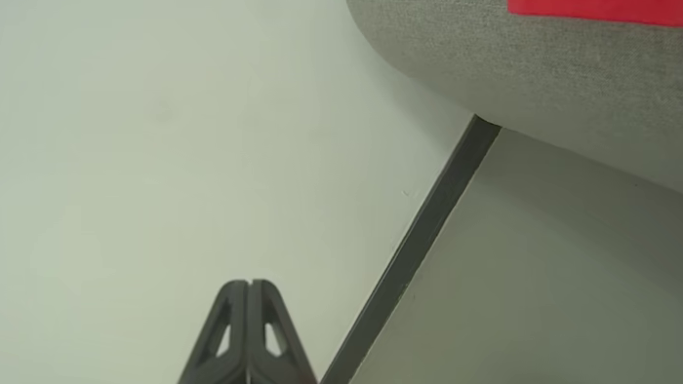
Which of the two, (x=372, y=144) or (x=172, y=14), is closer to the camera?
(x=172, y=14)

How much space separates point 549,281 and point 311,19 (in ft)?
1.262

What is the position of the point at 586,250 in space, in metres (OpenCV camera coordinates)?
(0.254, 0.064, 0.539)

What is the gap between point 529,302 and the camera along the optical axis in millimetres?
572

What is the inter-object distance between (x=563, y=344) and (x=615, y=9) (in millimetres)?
426

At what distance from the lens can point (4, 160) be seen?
1.611 feet

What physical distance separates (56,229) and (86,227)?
0.035 meters

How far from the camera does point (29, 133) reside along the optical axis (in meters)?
0.491

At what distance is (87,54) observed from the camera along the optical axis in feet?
1.602

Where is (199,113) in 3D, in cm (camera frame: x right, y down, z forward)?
(-15.8, -8.8, 55.0)

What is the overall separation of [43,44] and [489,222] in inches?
21.65

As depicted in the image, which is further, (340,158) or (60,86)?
(340,158)

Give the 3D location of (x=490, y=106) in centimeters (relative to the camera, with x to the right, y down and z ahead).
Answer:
(11.8, -6.6, 43.1)

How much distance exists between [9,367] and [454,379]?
59.9cm

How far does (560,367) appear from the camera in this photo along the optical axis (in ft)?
1.689

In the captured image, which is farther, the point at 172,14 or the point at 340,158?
the point at 340,158

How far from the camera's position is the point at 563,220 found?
574 mm

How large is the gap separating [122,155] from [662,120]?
0.488 meters

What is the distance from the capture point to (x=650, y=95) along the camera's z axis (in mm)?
223

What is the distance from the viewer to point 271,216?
0.628 metres

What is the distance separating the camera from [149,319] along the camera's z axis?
2.039ft
